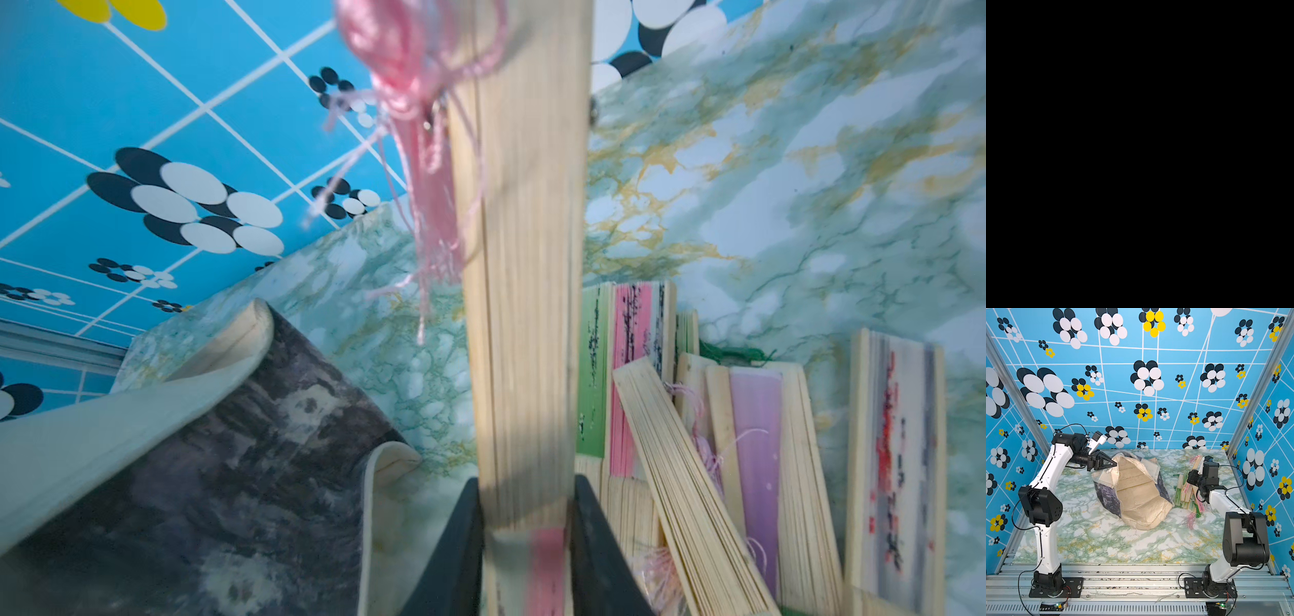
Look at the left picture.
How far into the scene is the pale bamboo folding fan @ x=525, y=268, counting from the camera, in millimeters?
65
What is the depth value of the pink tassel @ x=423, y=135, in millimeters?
57
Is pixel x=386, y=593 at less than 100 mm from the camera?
no
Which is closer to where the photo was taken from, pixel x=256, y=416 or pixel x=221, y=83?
pixel x=256, y=416
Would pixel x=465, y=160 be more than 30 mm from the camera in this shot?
yes
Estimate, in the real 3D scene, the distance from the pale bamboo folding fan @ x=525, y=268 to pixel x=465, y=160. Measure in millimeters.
20
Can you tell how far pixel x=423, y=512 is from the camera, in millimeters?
248
